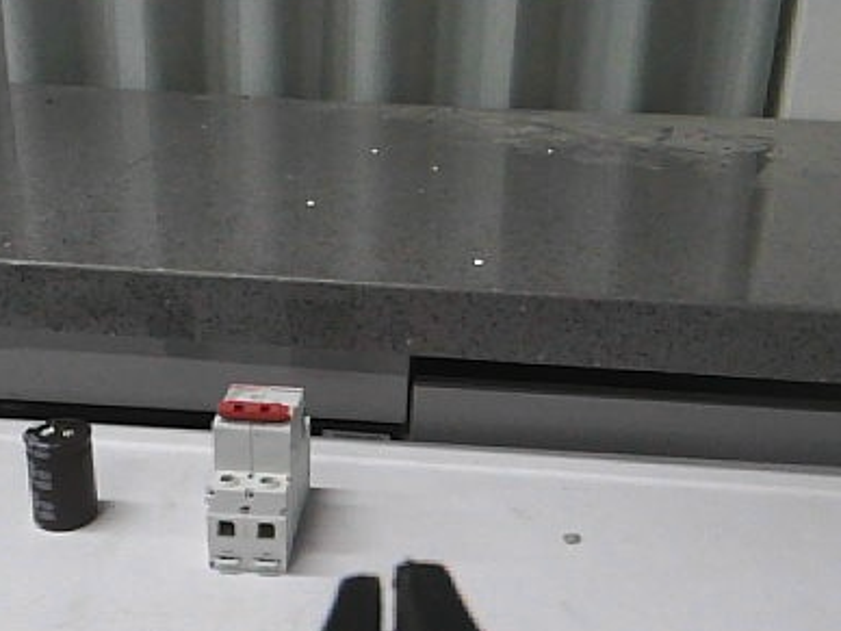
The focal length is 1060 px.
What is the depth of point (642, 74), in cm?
103.2
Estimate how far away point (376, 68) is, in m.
1.060
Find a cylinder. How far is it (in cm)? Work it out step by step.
Position in the image: (61, 441)
Edges: (55, 419), (66, 529)
Span in the image = sqrt((66 - 55)^2 + (529 - 419)^2) = 111 px
True span: about 5.3 cm
Depth = focal length * true span / span in the image = 1060 * 5.3 / 111 = 50.6 cm
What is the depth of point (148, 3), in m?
1.052
